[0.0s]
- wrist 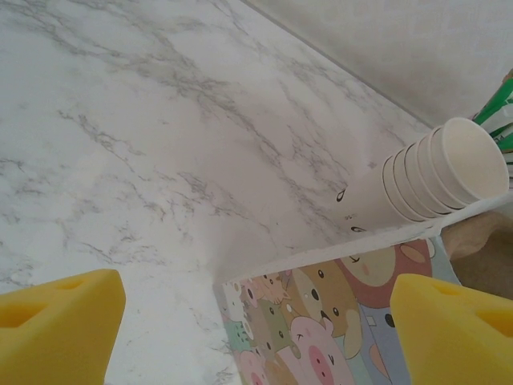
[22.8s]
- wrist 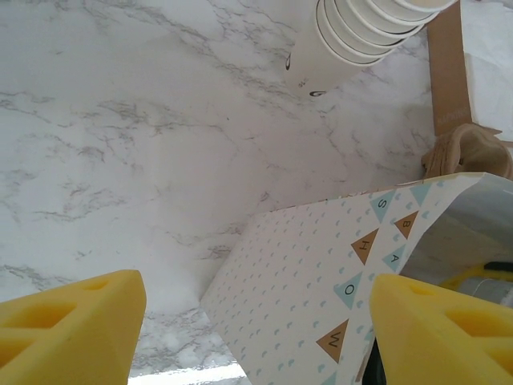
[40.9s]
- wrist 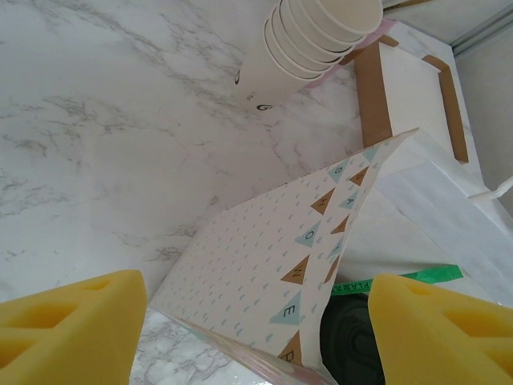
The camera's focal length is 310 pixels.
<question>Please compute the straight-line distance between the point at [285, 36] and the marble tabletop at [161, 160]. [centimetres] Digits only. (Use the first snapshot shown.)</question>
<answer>32.4</answer>
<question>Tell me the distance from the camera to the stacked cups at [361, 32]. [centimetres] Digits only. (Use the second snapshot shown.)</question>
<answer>25.7</answer>
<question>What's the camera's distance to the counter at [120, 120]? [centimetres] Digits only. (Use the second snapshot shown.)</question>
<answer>33.0</answer>
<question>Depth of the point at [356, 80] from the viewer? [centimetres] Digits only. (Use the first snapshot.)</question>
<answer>57.3</answer>
